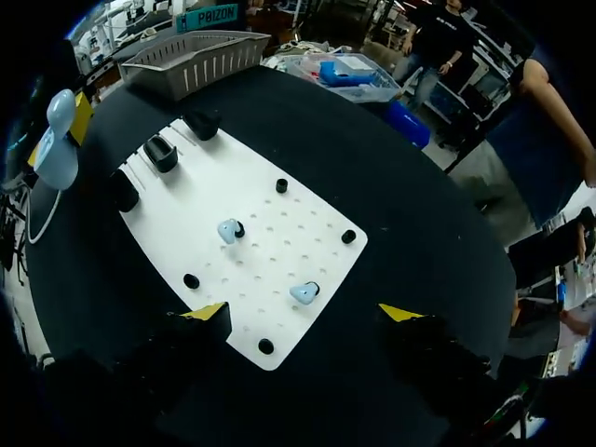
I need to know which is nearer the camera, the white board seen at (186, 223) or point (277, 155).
white board seen at (186, 223)

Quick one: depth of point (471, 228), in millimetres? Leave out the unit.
251

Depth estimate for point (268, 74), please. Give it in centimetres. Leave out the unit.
29.7

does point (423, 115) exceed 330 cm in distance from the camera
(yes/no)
no

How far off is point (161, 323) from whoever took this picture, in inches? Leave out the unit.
2.4

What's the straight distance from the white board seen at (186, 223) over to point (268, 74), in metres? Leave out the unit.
0.342

